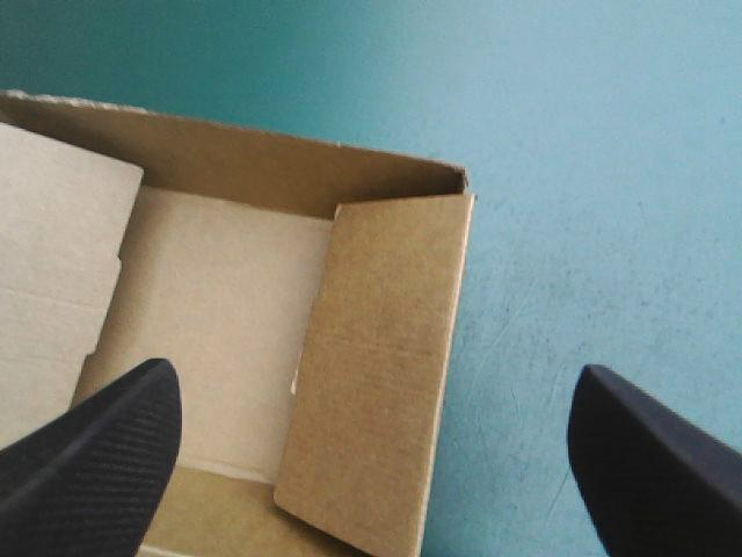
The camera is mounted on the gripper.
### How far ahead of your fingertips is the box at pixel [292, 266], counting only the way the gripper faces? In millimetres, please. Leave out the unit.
261

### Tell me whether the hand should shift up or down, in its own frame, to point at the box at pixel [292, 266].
down

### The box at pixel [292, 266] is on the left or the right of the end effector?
left

